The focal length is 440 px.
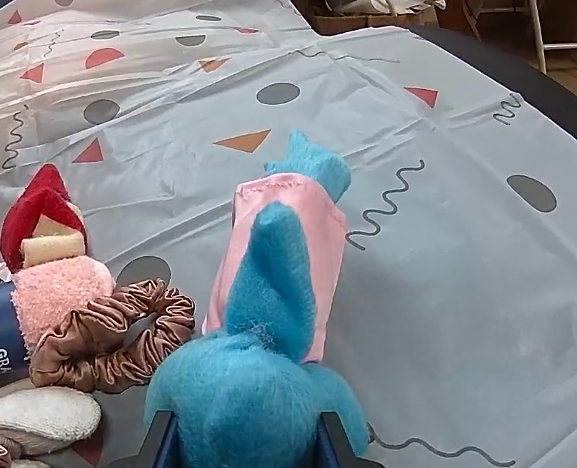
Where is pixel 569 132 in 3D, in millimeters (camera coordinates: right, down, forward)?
(198, -79, 259)

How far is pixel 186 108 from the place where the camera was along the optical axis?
32.0cm

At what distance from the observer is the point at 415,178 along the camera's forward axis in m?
0.24

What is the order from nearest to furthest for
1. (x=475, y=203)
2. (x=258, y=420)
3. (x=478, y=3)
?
(x=258, y=420) → (x=475, y=203) → (x=478, y=3)

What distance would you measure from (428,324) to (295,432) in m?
0.10

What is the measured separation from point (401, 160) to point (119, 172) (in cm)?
18.0

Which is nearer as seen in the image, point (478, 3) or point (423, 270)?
point (423, 270)

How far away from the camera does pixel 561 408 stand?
0.14 m

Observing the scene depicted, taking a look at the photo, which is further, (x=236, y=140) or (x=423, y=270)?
(x=236, y=140)

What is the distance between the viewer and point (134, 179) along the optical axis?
0.27 metres

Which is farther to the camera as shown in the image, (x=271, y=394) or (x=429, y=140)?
(x=429, y=140)

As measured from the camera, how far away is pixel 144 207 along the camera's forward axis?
0.25m

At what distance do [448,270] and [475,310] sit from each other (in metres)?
0.02

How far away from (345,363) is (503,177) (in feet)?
0.48

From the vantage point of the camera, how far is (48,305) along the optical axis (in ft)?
0.53

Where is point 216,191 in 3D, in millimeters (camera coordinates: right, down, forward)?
(-41, -25, 251)

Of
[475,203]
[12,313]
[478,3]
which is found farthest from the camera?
[478,3]

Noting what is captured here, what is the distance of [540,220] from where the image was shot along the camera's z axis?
0.683 feet

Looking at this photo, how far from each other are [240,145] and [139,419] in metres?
0.18

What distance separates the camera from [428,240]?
20.9cm

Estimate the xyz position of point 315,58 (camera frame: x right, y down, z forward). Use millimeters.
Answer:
(24, -145, 341)

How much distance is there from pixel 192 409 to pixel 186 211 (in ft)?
0.52

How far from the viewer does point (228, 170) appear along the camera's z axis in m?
0.26
